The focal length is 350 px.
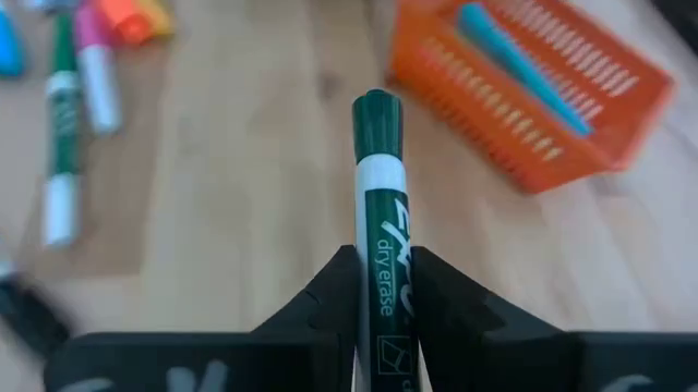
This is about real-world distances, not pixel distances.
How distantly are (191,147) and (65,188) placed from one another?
5.6 cm

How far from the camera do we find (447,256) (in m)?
0.186

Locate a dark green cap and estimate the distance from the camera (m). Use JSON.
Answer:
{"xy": [375, 114], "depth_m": 0.114}

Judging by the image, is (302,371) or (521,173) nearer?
(302,371)

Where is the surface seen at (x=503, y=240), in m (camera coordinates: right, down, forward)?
(0.087, 0.024, 0.199)

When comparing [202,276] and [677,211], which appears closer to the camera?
[202,276]

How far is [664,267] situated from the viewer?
0.713 feet

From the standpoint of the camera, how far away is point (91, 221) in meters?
0.154

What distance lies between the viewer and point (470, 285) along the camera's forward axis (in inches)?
3.02

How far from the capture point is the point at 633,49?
219 millimetres

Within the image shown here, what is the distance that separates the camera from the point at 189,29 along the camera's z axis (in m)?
0.221

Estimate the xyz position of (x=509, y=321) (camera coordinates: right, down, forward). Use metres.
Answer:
(0.028, 0.022, 0.061)

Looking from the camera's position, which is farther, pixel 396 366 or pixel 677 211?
pixel 677 211

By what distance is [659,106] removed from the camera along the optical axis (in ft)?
0.644

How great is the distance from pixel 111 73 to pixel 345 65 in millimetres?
137

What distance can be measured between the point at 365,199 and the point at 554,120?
123mm

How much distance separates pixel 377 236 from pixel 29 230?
150 millimetres

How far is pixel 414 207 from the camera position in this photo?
7.72 inches
